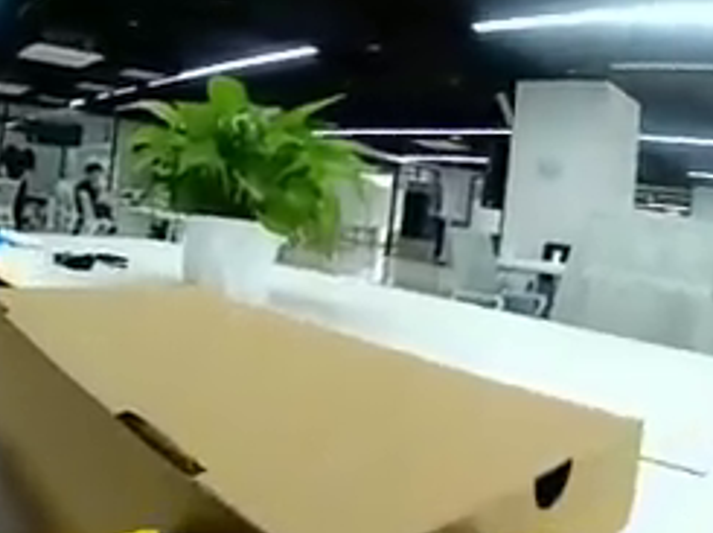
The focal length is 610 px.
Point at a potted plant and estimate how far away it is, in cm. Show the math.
Pixel: (257, 182)
Edges: (175, 211), (342, 141)
Apparent size = sqrt((342 - 175)^2 + (211 - 141)^2) = 181 px
Physical size: about 26.5 cm
Depth = focal length * physical size / apparent size = 610 * 26.5 / 181 = 89.3 cm
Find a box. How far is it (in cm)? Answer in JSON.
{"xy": [327, 473], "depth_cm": 12.5}
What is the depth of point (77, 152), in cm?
505.0
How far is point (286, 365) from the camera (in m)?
0.206
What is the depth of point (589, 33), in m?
3.818
